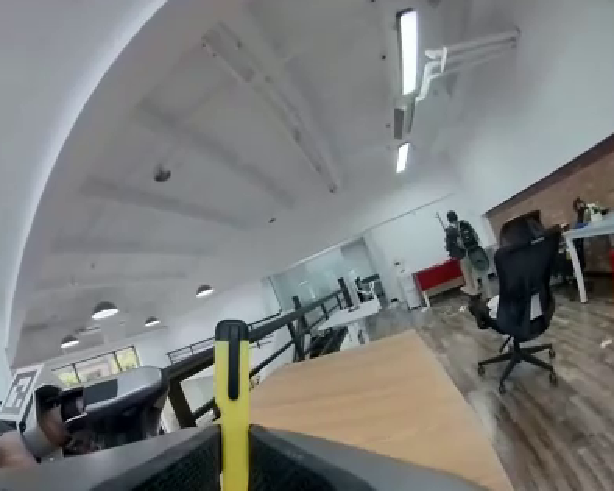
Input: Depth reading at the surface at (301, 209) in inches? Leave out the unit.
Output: 244.2
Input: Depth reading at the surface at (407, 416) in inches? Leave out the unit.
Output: 18.0
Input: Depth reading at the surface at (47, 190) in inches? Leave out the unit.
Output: 32.1
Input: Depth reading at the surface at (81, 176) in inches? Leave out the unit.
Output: 36.5
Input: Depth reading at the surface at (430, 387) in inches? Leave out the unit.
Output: 21.5
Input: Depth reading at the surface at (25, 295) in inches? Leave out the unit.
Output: 49.7
